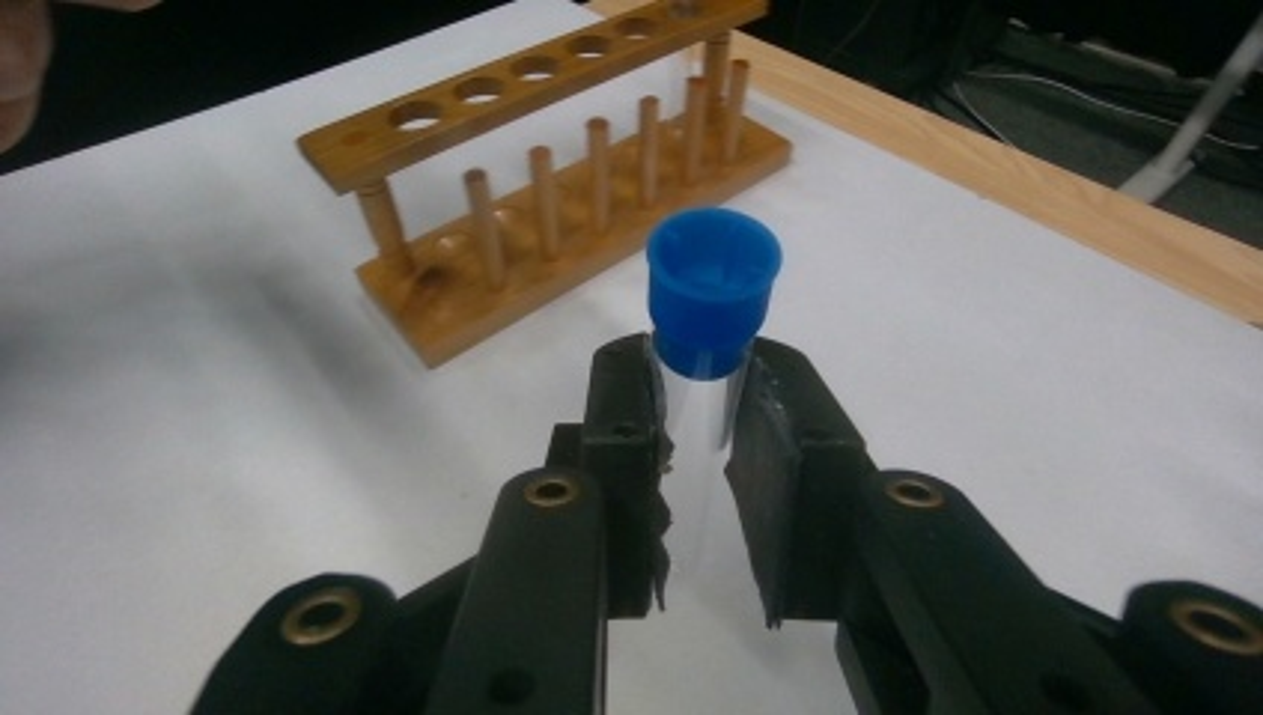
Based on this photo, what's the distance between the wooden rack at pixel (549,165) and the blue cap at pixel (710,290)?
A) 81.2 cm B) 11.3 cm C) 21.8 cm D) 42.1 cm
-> C
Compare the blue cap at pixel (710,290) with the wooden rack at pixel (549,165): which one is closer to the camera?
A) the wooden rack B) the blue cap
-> B
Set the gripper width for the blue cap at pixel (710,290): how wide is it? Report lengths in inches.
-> 0.5 in
